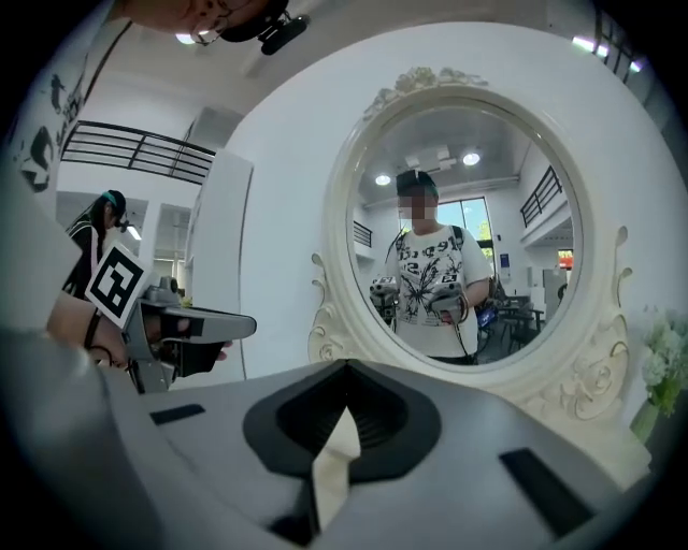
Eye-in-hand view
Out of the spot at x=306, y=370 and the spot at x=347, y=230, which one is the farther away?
spot at x=347, y=230
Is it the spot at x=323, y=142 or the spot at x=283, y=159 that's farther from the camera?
spot at x=283, y=159
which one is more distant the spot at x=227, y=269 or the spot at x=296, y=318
spot at x=227, y=269
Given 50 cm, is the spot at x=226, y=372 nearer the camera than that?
No
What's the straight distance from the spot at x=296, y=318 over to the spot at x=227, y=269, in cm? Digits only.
59.0
